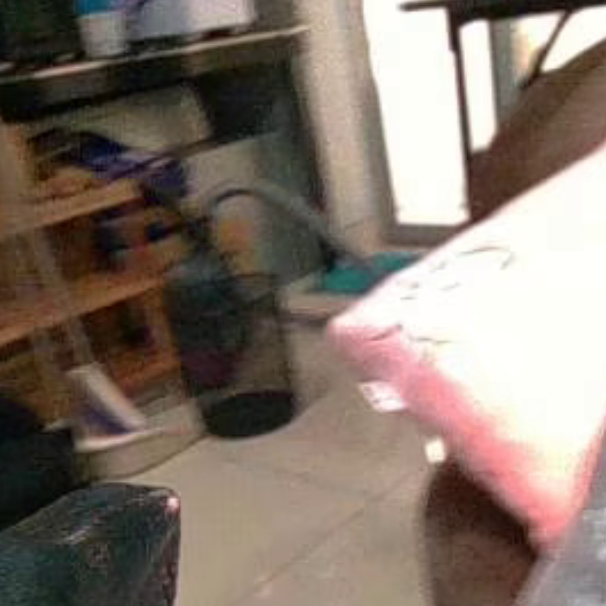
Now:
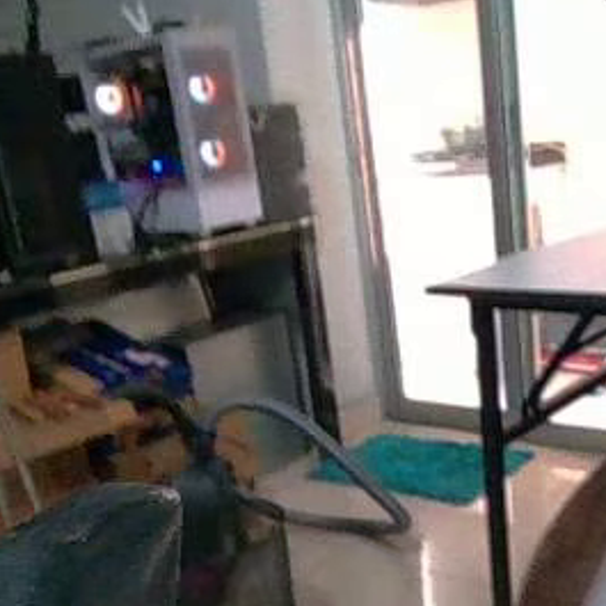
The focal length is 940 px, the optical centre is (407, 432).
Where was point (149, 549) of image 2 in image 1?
on the gripper
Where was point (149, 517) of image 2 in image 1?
on the gripper
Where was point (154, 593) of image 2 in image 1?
on the gripper
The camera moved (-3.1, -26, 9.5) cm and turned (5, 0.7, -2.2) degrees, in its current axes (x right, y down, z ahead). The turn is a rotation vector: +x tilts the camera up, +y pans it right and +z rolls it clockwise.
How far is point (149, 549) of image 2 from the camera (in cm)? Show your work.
Match in image 1: it moves with the camera, so can't triangulate
Depth by eye: about 9.1 cm
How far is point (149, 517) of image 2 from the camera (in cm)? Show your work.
Match in image 1: it moves with the camera, so can't triangulate
Depth by eye: about 9.2 cm
